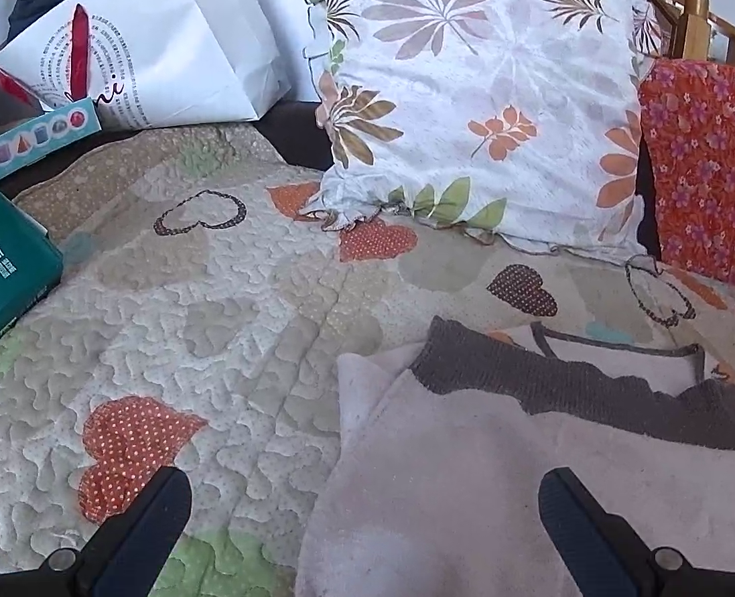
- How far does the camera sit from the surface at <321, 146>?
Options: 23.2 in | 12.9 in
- 23.2 in
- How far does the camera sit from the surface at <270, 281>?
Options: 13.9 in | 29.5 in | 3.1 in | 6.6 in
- 13.9 in
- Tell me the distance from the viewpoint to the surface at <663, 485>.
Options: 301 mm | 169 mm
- 169 mm
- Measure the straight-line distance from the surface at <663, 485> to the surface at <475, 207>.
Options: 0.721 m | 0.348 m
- 0.348 m
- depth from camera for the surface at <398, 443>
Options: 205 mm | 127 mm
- 205 mm
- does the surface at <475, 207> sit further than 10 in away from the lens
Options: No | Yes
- Yes
